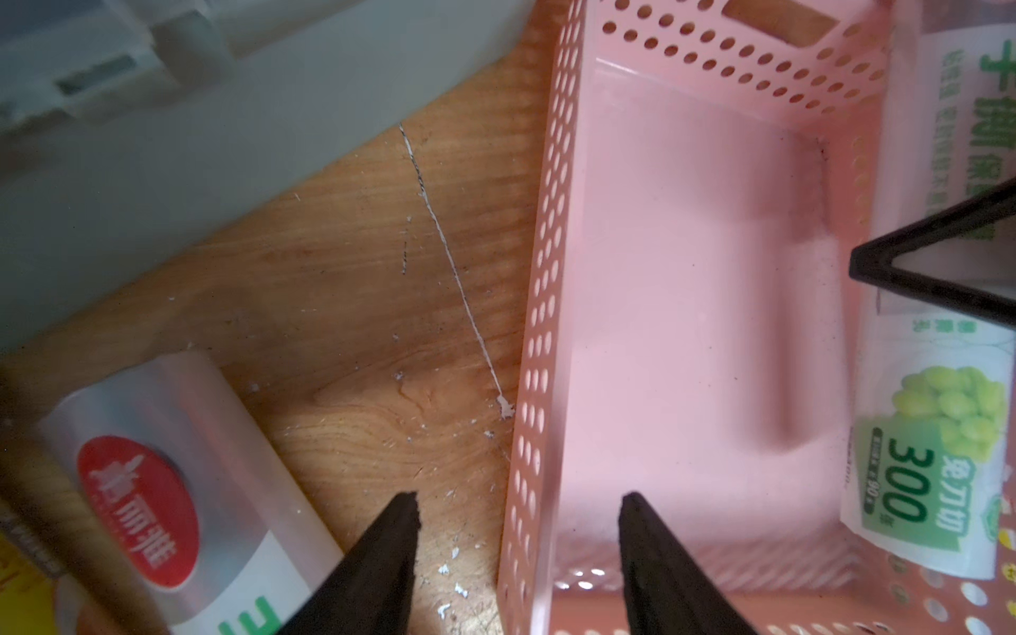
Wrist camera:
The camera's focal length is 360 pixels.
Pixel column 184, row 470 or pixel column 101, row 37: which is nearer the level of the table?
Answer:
pixel column 184, row 470
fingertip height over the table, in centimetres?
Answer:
9.4
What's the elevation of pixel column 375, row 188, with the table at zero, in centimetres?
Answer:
0.0
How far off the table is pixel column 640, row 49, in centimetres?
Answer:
2.4
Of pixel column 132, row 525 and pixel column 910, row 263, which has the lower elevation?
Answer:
pixel column 132, row 525
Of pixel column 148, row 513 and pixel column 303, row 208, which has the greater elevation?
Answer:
pixel column 148, row 513
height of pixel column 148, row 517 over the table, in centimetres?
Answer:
4.3
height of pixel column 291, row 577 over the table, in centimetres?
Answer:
3.8
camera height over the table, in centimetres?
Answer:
19.3
